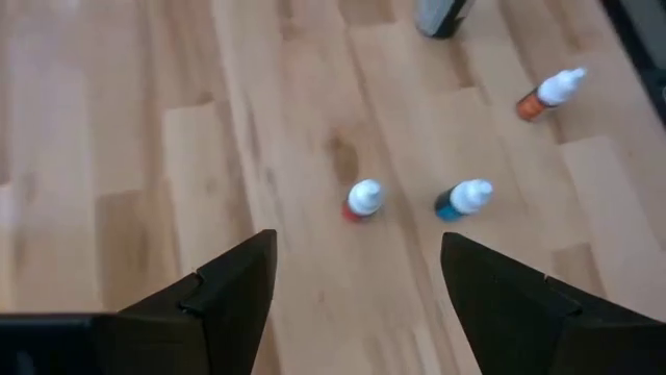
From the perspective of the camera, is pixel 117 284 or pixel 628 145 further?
pixel 628 145

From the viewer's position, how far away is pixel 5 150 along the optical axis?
0.645 feet

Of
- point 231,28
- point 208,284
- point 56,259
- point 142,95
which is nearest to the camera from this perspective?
point 208,284

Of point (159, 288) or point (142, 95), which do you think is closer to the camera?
point (159, 288)

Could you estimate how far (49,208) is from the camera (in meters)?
0.19

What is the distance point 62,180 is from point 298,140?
0.14m

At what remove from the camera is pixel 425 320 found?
19.6 cm

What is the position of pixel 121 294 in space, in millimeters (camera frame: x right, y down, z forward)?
(-117, 57, 182)

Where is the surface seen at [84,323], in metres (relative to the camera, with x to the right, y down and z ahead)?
(-0.026, 0.014, 0.034)

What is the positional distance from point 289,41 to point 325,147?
8.5 cm

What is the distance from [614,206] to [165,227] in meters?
0.29

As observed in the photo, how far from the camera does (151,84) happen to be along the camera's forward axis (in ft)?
0.72

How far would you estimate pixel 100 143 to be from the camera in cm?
20.4

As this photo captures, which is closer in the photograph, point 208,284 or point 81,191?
point 208,284

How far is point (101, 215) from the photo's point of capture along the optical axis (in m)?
0.19

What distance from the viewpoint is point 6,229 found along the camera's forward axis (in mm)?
185

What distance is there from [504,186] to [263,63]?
18.4 cm

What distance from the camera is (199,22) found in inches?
9.27

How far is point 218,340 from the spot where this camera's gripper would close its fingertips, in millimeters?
57

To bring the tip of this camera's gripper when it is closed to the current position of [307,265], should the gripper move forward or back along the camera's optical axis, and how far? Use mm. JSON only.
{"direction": "forward", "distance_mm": 88}

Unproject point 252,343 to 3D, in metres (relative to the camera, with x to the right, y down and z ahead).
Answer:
(-0.020, 0.038, 0.083)

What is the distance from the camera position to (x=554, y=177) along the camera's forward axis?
232mm

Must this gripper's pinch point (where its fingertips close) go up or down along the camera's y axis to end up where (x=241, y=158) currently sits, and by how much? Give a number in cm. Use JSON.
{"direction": "up", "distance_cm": 3.9}

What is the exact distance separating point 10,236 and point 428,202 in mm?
242

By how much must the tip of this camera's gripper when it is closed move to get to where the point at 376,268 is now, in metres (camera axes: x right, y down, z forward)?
(0.014, 0.027, 0.092)

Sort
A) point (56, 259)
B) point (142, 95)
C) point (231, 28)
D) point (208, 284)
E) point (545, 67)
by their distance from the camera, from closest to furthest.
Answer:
point (208, 284), point (56, 259), point (142, 95), point (231, 28), point (545, 67)
